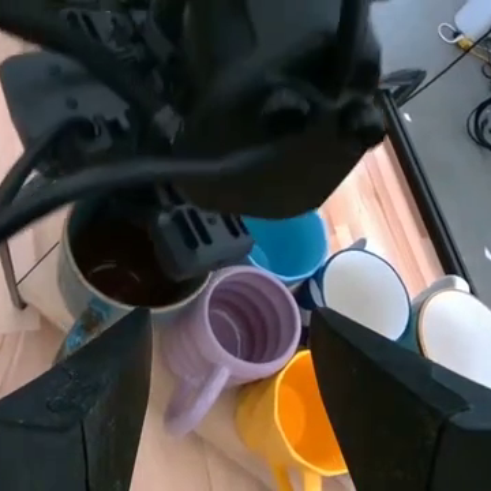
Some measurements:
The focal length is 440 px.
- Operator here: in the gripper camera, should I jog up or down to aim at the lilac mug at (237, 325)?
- down
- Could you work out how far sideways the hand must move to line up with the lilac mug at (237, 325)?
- right 28mm
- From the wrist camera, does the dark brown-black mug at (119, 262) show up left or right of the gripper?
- left
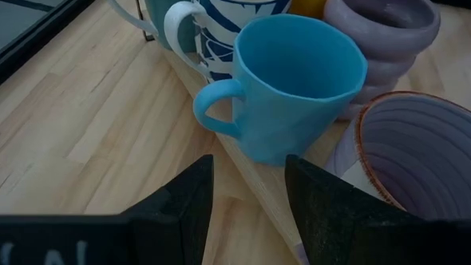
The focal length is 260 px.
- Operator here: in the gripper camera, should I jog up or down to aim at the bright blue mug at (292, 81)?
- up
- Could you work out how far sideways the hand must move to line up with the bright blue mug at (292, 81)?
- right 43mm
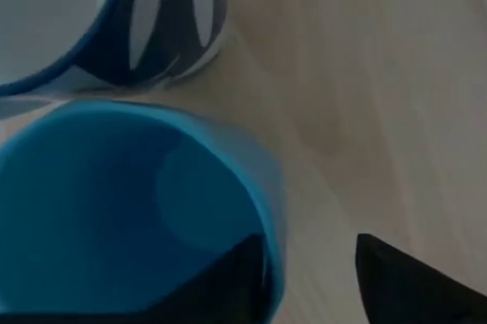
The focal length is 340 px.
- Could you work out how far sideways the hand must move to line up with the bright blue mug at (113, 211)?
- left 81mm
